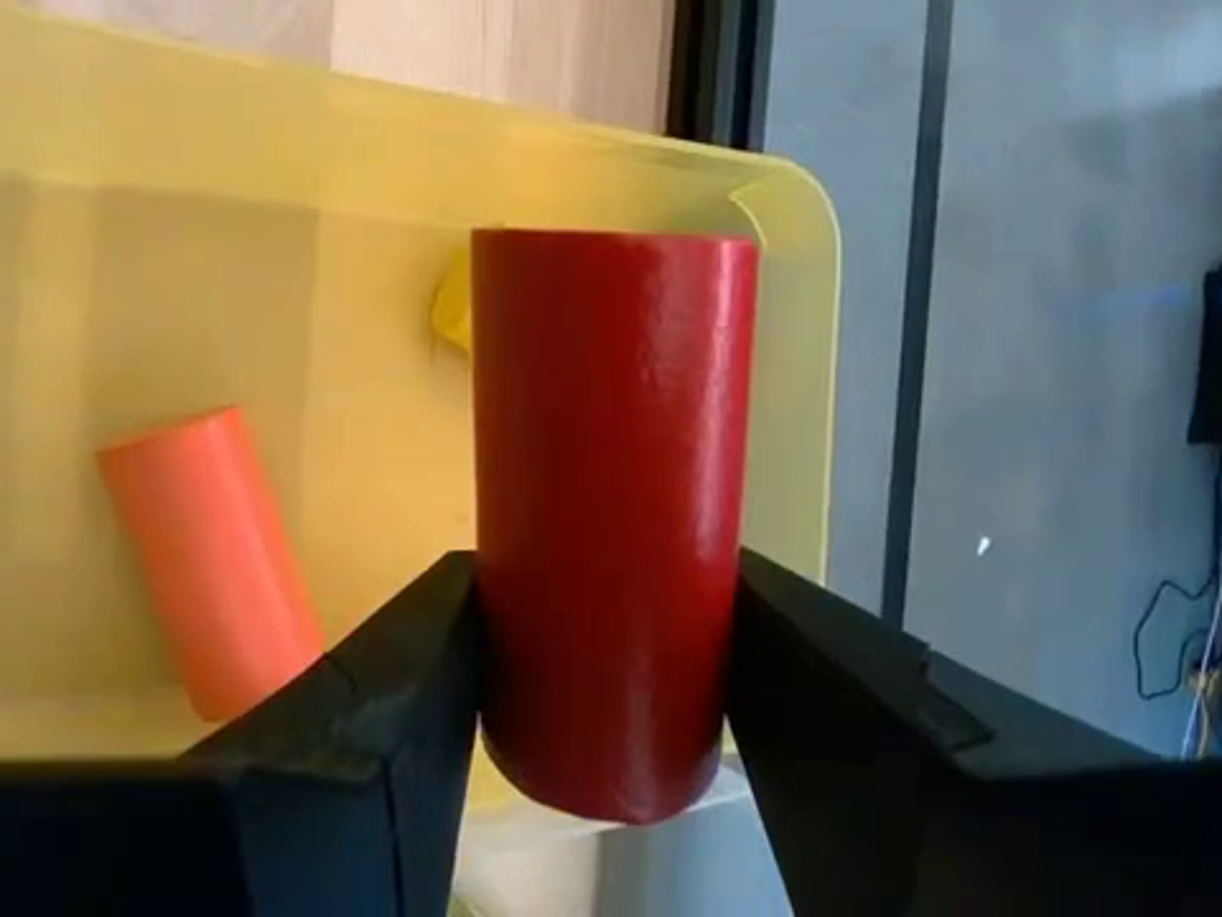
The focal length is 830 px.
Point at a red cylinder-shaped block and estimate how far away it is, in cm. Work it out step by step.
Pixel: (614, 485)
Endpoints: (594, 815), (615, 232)
Apparent size = sqrt((615 - 594)^2 + (815 - 232)^2) = 583 px
Real size: about 6.0 cm
Depth = focal length * real size / apparent size = 830 * 6.0 / 583 = 8.5 cm
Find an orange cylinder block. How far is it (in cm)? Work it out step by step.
Pixel: (217, 574)
Endpoints: (147, 591), (287, 537)
Apparent size = sqrt((287 - 147)^2 + (591 - 537)^2) = 150 px
Real size: about 2.9 cm
Depth = focal length * real size / apparent size = 830 * 2.9 / 150 = 16.0 cm
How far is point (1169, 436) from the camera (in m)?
2.11
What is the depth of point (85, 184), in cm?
17.1
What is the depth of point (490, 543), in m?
0.09
